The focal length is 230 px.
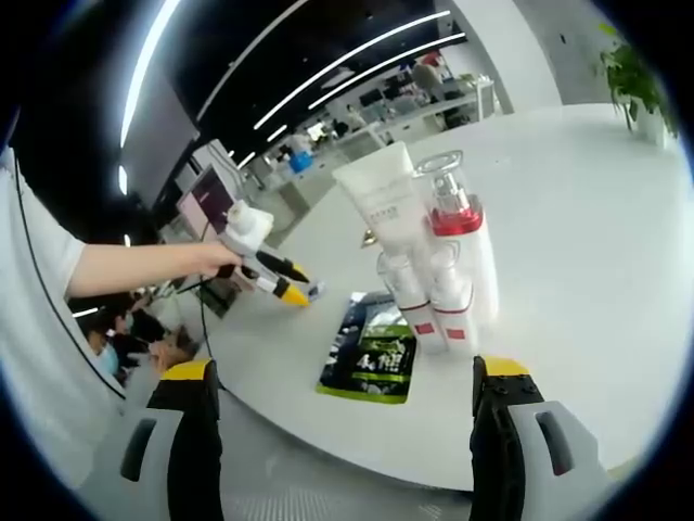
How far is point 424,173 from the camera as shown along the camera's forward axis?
0.14 m

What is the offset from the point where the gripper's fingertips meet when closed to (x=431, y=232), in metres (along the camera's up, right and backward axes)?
(0.076, 0.053, -0.032)

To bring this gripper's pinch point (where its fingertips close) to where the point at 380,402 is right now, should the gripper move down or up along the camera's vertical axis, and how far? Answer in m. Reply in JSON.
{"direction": "down", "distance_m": 0.085}

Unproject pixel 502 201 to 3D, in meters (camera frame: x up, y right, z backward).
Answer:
(0.104, 0.274, -0.320)

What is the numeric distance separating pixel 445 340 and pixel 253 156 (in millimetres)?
5067

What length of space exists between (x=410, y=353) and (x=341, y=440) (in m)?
0.12

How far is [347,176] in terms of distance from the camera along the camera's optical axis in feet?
0.55

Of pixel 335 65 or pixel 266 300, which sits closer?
pixel 266 300

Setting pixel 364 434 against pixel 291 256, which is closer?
pixel 364 434

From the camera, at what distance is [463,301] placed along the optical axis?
0.453ft

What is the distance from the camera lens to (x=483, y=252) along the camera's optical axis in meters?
0.15

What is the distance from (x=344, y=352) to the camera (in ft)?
0.89

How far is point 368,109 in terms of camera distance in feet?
12.45

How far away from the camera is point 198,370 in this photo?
8.3cm

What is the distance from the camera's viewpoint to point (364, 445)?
0.16 metres

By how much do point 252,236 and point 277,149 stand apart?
15.545 ft

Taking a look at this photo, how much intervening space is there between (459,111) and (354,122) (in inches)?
86.82

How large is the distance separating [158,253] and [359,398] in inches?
14.56

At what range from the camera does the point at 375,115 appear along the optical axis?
151.84 inches

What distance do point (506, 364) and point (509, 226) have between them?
276 mm

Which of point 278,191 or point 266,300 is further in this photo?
point 278,191

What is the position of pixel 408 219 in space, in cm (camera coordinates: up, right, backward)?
(3.2, 4.9, -16.9)

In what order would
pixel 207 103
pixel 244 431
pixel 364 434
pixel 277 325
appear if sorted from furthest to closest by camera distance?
pixel 207 103 > pixel 277 325 > pixel 244 431 > pixel 364 434

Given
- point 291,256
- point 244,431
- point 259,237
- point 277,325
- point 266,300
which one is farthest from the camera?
point 291,256

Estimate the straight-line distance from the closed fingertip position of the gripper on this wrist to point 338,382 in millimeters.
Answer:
142

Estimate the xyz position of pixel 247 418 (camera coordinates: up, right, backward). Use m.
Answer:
(-0.232, -0.142, -0.259)

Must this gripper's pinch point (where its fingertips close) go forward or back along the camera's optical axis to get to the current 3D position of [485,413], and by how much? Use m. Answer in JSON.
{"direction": "back", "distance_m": 0.069}
